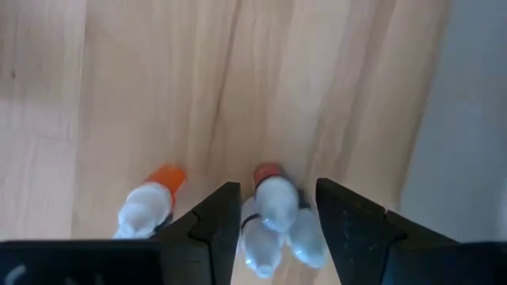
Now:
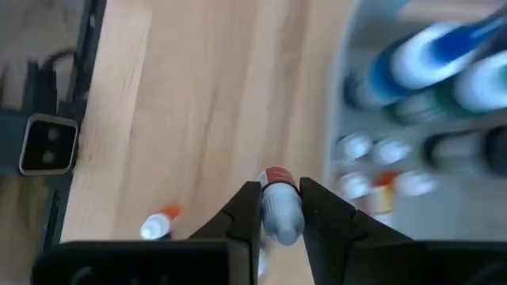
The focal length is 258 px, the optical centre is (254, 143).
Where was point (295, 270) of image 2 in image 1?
hidden
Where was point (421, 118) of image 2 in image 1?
out of view
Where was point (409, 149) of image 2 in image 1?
out of view
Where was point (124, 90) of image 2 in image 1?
out of view
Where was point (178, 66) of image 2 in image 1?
out of view
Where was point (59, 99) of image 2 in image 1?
out of view
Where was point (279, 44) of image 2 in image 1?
out of view
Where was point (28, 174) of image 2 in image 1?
out of view
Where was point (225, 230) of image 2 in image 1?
on the gripper
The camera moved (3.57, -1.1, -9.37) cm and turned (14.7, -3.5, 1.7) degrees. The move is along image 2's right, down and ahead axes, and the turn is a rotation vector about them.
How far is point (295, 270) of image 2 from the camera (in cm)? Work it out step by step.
Match in image 1: hidden, so can't triangulate
Estimated depth ≈ 21.8 cm
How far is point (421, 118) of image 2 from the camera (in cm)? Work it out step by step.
Match in image 1: out of view, so can't triangulate
Estimated depth ≈ 17.3 cm
